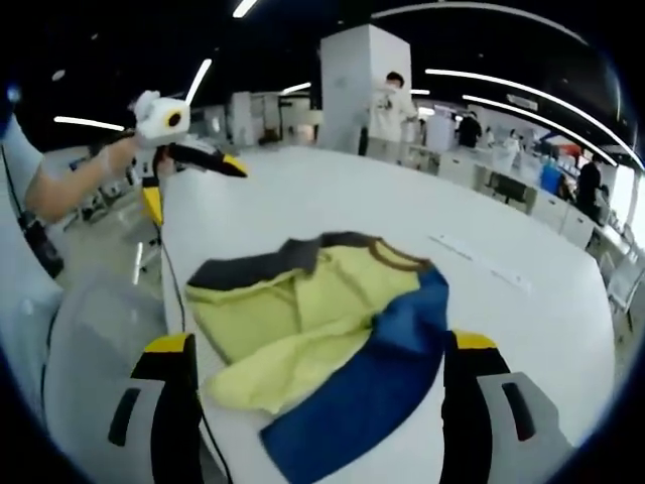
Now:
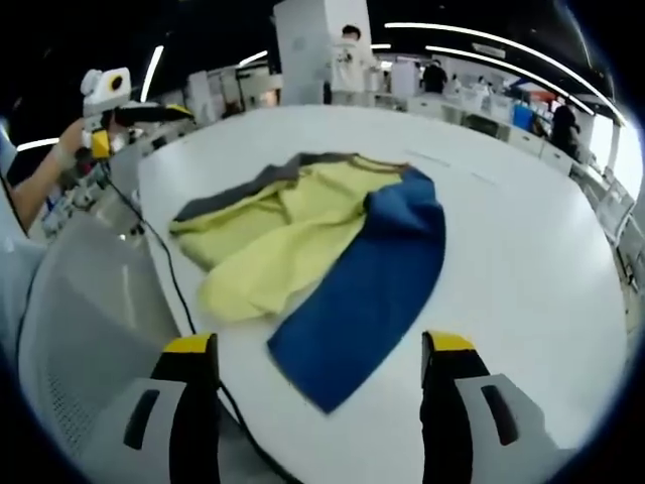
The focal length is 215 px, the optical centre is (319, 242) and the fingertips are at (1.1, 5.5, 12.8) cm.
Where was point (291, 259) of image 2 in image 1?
[293, 367]
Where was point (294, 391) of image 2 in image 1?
[279, 474]
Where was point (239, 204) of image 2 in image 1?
[254, 286]
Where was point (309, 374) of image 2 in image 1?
[294, 463]
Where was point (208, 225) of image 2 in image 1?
[222, 301]
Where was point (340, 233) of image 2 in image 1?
[343, 344]
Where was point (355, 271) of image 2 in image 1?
[347, 386]
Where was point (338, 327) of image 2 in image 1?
[322, 432]
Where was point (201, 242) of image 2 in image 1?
[213, 319]
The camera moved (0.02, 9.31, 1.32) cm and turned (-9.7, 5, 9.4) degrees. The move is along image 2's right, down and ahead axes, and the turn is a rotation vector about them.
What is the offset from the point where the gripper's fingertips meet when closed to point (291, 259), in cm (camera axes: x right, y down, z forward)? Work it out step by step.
In image 1: (293, 367)
Lens distortion: too large to triangulate
Depth by eye ≈ 21.4 cm
Right of the camera = (x - centre x) × depth / focal length = (291 - 319) × 21.4 / 215 = -2.8 cm
Down from the camera = (y - centre y) × depth / focal length = (259 - 242) × 21.4 / 215 = 1.7 cm
From the fingertips = (right, down, depth) - fingertips = (-2.8, 1.7, 21.4) - (1.1, 5.5, 12.8) = (-3.9, -3.8, 8.6) cm
Between the fingers? no
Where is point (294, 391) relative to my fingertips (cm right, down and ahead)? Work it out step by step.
In image 1: (279, 474)
Lens distortion: too large to triangulate
Depth by eye ≈ 14.0 cm
Right of the camera ≈ -1.9 cm
Down from the camera ≈ 11.9 cm
From the fingertips = (right, down, depth) - fingertips = (-1.9, 11.9, 14.0) - (1.1, 5.5, 12.8) = (-3.0, 6.4, 1.2) cm
Between the fingers? no
